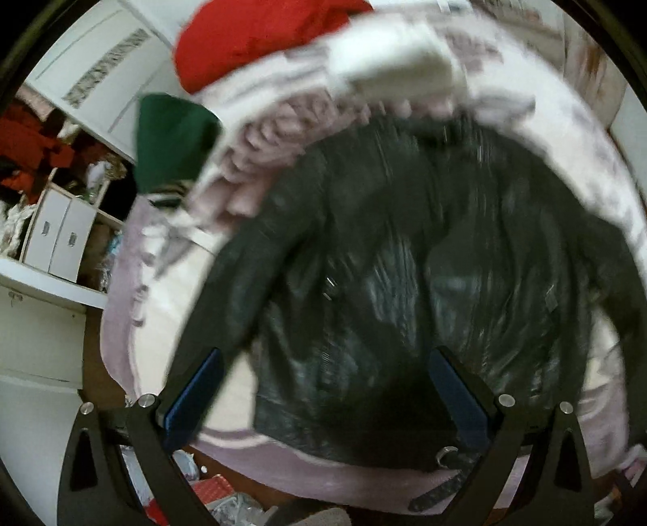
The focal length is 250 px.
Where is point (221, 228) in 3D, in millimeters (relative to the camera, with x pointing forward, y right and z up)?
(364, -162, 76)

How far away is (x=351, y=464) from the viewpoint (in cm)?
19.7

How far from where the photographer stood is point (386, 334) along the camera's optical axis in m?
0.224

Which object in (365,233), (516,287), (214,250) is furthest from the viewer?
(214,250)

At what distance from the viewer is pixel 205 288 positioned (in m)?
0.318

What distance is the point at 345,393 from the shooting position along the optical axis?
22.4cm

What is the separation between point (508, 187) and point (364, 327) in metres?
0.235

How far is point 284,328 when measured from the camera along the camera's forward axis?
0.254 m

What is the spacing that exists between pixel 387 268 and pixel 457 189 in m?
0.131

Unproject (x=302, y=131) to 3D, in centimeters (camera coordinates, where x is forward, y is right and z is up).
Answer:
(36.8, -3.7, 24.5)

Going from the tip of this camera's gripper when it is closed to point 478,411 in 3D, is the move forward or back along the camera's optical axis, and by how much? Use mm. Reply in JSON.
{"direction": "back", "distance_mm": 68}

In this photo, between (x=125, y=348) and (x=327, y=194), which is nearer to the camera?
(x=327, y=194)

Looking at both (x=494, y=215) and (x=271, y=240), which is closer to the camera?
(x=494, y=215)

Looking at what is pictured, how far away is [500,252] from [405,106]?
0.917ft

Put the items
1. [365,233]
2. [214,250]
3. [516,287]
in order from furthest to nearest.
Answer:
1. [214,250]
2. [365,233]
3. [516,287]

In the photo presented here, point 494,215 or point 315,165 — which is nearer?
point 494,215

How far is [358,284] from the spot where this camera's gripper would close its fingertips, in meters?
0.127

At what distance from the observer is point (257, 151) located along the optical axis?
1.281ft

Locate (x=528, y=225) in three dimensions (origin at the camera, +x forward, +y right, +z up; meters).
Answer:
(0.195, 0.221, 0.054)

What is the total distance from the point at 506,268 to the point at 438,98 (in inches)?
11.92

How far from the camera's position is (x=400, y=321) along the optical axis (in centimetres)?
22.2

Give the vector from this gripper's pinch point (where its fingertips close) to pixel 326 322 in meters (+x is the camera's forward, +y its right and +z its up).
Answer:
(0.123, 0.004, -0.014)

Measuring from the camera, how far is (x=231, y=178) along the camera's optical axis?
0.395m

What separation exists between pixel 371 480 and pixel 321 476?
0.192 ft

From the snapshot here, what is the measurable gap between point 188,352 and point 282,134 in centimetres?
38.5

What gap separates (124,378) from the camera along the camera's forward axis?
39.8 centimetres

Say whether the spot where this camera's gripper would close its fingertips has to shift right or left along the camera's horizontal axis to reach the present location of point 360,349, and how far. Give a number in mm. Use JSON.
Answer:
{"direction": "right", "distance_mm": 36}
